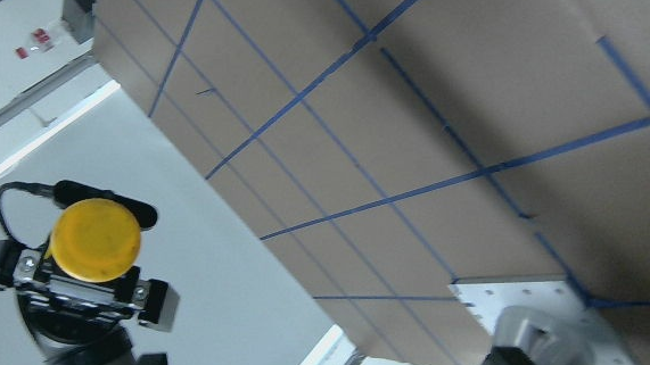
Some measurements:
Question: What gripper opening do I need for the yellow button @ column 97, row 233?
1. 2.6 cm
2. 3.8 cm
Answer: 2.

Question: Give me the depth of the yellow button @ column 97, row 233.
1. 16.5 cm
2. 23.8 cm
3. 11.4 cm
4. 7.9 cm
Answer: 2.

